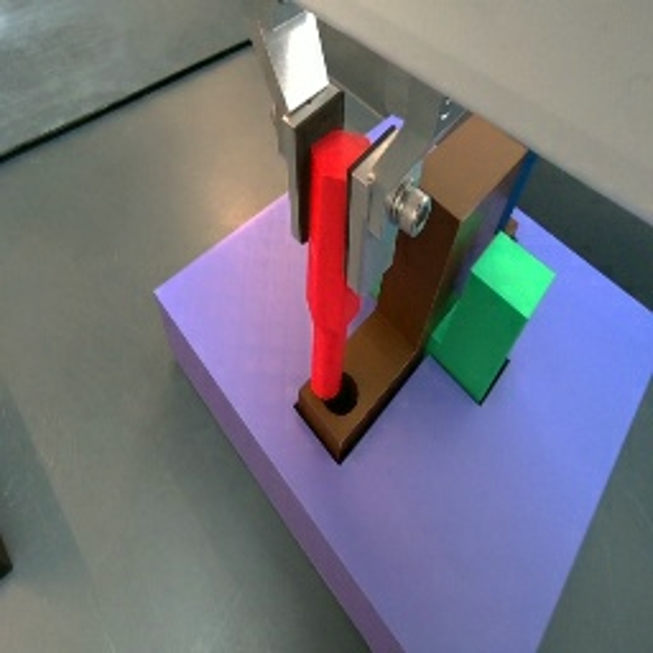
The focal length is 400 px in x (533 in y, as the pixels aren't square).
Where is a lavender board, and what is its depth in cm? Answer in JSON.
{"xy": [455, 524], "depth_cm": 18.5}
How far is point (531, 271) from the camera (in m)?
0.187
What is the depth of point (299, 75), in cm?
12.8
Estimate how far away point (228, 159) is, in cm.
37.7
